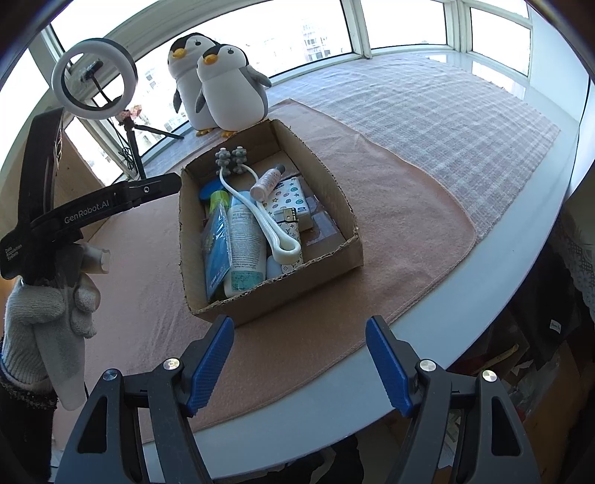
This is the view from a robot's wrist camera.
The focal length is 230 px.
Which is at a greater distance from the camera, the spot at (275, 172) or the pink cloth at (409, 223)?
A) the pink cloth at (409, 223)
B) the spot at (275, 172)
B
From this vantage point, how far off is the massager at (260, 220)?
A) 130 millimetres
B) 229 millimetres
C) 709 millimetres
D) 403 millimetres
B
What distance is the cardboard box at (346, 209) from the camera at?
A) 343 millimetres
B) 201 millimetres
B
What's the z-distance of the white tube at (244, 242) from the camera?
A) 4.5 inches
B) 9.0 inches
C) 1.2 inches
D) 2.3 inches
B
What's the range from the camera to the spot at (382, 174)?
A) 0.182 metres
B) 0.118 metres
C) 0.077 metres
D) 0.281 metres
D
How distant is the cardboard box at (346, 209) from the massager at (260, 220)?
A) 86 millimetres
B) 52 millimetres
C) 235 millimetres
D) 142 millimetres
A
